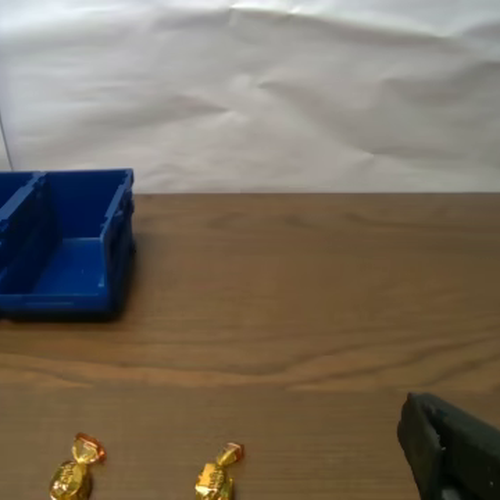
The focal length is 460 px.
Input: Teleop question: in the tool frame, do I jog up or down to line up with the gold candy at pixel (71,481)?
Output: To aim directly at the gold candy at pixel (71,481), the end effector must shift, in its own frame, down.
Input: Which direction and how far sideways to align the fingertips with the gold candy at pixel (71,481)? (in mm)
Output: Compared with the fingertips, the gold candy at pixel (71,481) sits off to the side by 70mm to the left.
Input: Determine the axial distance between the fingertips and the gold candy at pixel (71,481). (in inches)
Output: Depth-wise, along the approach, the gold candy at pixel (71,481) lies in front of the fingers by 3.4in.
